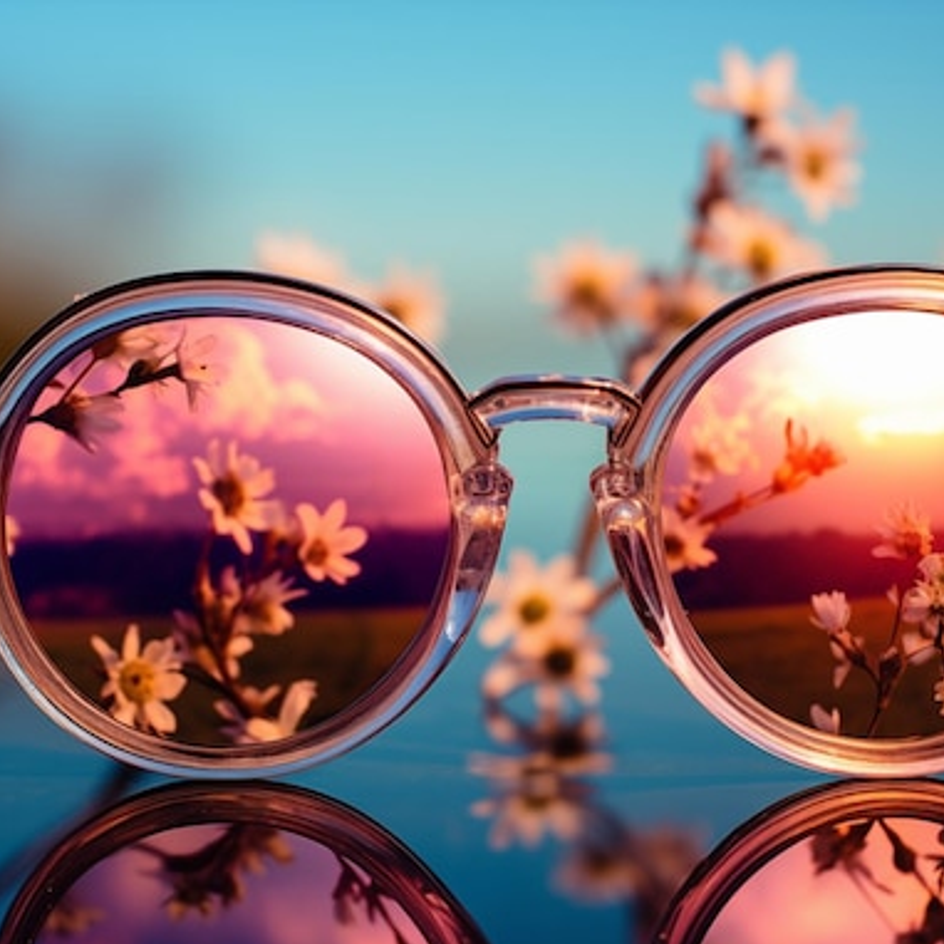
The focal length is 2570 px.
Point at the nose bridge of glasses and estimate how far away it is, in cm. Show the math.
Position in the image: (556, 400)
Edges: (469, 402), (638, 402)
Apparent size = 638 - 469 = 169 px
True size ~ 1.7 cm
Distance = focal length * true size / apparent size = 2570 * 1.7 / 169 = 25.9 cm
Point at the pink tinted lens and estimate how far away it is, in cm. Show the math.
Position in the image: (224, 526)
Edges: (11, 521), (447, 536)
Apparent size = sqrt((447 - 11)**2 + (536 - 521)**2) = 436 px
True size ~ 4.5 cm
Distance = focal length * true size / apparent size = 2570 * 4.5 / 436 = 26.5 cm
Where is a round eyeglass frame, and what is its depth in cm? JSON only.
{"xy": [615, 494], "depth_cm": 26.7}
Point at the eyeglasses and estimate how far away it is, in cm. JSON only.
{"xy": [380, 516], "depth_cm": 26.4}
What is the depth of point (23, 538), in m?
0.265
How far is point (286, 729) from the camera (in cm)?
26.6
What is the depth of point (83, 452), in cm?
26.2
